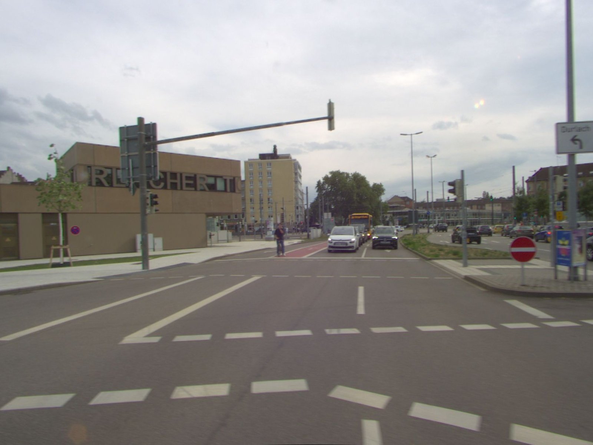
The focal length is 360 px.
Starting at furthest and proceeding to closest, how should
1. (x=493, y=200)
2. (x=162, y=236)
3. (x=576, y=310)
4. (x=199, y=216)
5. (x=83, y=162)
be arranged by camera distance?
(x=493, y=200) → (x=199, y=216) → (x=162, y=236) → (x=83, y=162) → (x=576, y=310)

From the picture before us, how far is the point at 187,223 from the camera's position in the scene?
3035 centimetres

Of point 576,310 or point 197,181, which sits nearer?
point 576,310

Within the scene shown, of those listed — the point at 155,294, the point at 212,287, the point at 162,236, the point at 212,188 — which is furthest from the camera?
the point at 212,188

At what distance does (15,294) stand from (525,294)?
41.3 feet

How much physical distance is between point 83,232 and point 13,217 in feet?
12.7

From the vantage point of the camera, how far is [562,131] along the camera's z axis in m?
8.82

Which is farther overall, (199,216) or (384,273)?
(199,216)

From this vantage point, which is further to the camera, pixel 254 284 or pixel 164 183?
pixel 164 183

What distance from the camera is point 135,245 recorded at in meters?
27.7

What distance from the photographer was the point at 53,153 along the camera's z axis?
61.4 ft

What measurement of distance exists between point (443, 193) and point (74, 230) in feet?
183

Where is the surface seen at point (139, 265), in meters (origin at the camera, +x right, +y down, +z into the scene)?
(-7.16, 1.89, 16.81)

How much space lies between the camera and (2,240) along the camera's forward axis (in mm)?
23051

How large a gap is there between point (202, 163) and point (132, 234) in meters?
7.99

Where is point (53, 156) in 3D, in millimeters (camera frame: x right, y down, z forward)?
(-12084, -3165, 18634)

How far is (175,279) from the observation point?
36.8 feet

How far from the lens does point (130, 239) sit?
1082 inches

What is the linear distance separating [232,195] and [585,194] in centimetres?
3060

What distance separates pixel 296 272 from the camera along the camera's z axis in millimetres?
12396

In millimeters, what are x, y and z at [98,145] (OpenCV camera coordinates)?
(-13955, -5215, 26322)

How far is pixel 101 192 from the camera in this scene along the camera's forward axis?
2634 cm

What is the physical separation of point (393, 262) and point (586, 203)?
24.5 m
